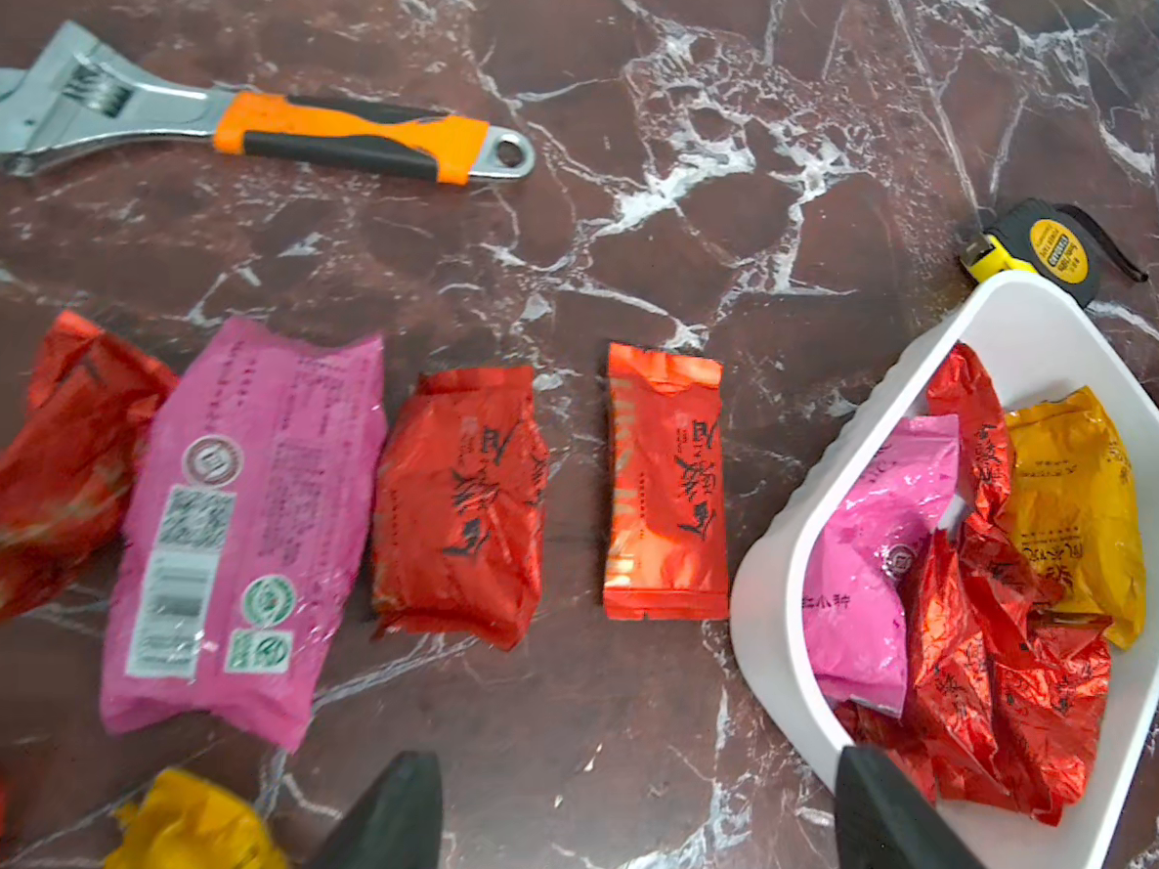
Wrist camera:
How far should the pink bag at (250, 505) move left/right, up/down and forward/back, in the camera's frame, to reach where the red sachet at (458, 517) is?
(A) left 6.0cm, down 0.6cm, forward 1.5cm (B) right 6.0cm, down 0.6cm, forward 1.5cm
(B)

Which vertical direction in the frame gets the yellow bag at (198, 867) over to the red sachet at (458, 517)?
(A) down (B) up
(B)

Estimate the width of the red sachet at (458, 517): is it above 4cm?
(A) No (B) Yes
(B)

